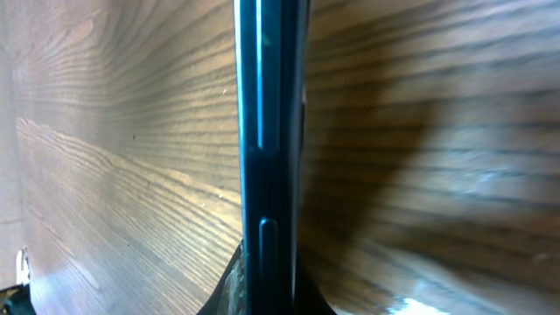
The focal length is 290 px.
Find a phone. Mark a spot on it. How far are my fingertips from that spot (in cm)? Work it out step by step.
Where the fingertips would meet: pixel (276, 260), depth ≈ 9.5 cm
Phone: pixel (271, 20), depth ≈ 4.8 cm
Ahead = object depth − fingertip depth = 4.8 − 9.5 = -4.7 cm
Right of the fingertips ≈ -0.1 cm
Down from the fingertips ≈ -5.8 cm
Total distance = √(ahead² + right² + down²) = √((-4.7)² + (-0.1)² + (-5.8)²) = 7.5 cm
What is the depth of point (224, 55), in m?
0.152
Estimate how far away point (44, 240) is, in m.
0.496
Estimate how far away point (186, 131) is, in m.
0.181
